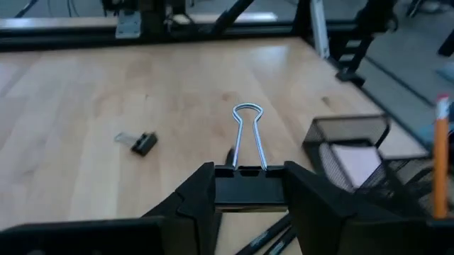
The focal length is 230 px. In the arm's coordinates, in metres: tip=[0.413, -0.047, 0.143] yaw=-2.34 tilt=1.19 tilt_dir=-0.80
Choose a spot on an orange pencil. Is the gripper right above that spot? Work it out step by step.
Orange pencil: pixel (440, 147)
Spot straight below the gripper: (250, 169)
Error right in the picture ≈ 0.159 m
Error up in the picture ≈ 0.055 m
Picture right, in the arm's axes = (cos(yaw), sin(yaw)) = (cos(-2.34), sin(-2.34)) = (-0.696, -0.718)
Picture up, in the arm's axes = (-sin(yaw), cos(yaw)) = (0.718, -0.696)
Move = error right · picture right + error up · picture up = 0.159 · (-0.696, -0.718) + 0.055 · (0.718, -0.696) = (-0.071, -0.152) m
Target = tip + move = (0.413, -0.047) + (-0.071, -0.152) = (0.342, -0.199) m
Length of the move = √((-0.071)² + (-0.152)²) = 0.168 m
Lined up (within 0.02 m)? 0.168 ≥ 0.02, so no
